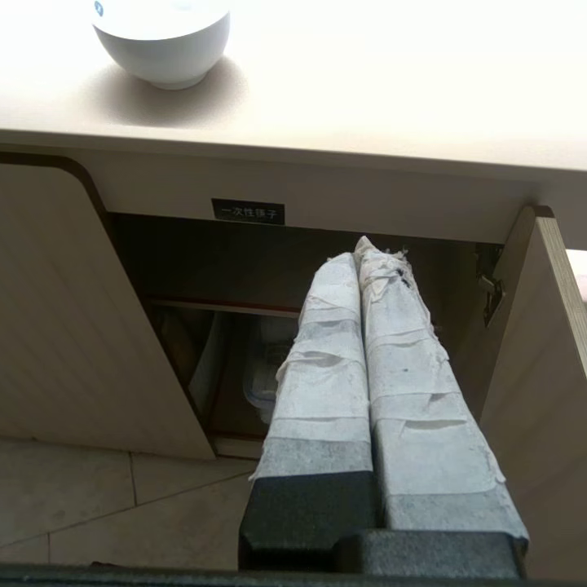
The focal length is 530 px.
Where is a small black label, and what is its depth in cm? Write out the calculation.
Position in the image: (249, 211)
Opposite edges: (213, 209), (284, 214)
Size in the image = √((284 - 213)² + (214 - 209)²) = 71 px
Physical size ≈ 6.9 cm
Depth = focal length × physical size / size in the image = 530 × 6.9 / 71 = 51.5 cm
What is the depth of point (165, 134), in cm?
43.0
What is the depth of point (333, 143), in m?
0.426
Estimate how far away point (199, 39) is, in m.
0.411
